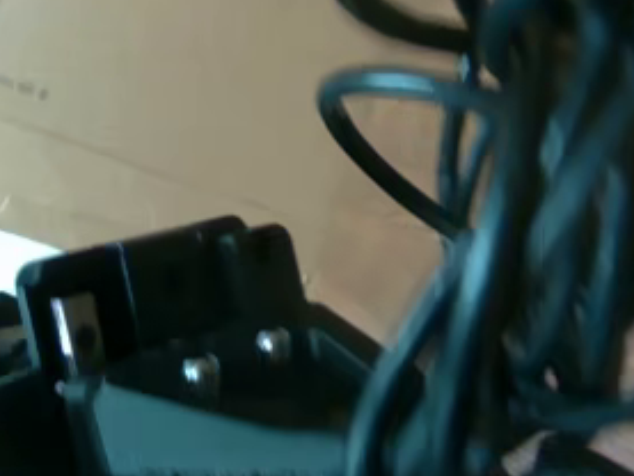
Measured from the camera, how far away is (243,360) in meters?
0.162

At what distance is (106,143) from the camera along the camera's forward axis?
989mm

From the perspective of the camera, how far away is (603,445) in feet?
1.690

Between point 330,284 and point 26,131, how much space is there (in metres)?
0.457

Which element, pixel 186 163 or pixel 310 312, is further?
pixel 186 163

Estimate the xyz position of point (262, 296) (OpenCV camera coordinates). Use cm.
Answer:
(-1.4, 1.5, 18.9)

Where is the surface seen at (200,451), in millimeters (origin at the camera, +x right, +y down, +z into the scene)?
(-22, 40, 141)

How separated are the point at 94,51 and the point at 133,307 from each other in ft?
2.855

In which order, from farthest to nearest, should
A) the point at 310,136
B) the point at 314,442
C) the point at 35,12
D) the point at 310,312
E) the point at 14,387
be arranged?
the point at 310,136 → the point at 35,12 → the point at 310,312 → the point at 14,387 → the point at 314,442

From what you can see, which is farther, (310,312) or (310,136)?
(310,136)

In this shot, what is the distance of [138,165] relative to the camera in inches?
39.55

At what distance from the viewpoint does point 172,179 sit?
101.9cm

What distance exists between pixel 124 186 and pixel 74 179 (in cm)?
7.0

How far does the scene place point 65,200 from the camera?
3.244 ft

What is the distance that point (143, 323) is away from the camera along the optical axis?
0.176 meters

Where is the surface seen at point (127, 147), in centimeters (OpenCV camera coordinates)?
(-26.2, -12.4, 99.7)

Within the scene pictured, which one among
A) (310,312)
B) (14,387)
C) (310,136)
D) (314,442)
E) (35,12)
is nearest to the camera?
(314,442)

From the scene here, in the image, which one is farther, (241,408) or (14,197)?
(14,197)

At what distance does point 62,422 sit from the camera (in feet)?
0.536

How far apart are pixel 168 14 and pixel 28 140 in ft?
0.843

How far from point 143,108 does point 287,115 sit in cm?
20.0

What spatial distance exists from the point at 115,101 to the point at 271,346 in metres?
0.882

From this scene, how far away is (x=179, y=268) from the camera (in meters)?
0.183
